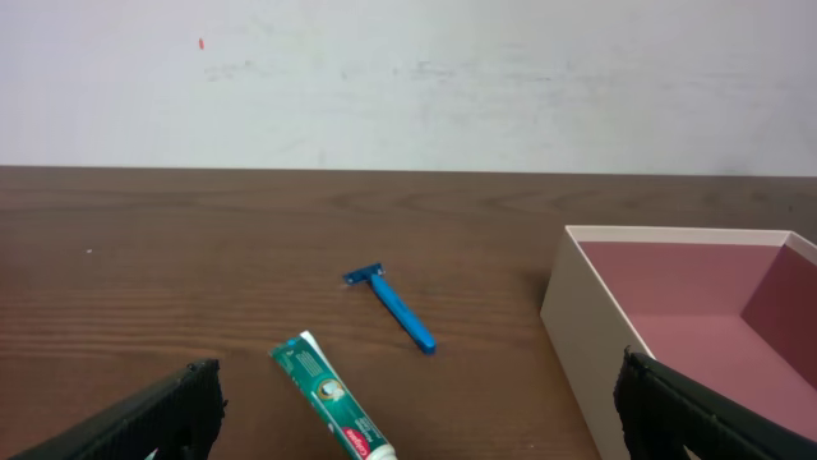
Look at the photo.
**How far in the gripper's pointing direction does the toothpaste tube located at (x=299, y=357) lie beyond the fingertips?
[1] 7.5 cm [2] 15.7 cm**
[2]

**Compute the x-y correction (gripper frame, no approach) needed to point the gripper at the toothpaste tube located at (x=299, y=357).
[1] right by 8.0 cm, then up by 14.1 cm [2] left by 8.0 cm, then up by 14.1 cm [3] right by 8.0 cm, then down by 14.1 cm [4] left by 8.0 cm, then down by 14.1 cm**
[4]

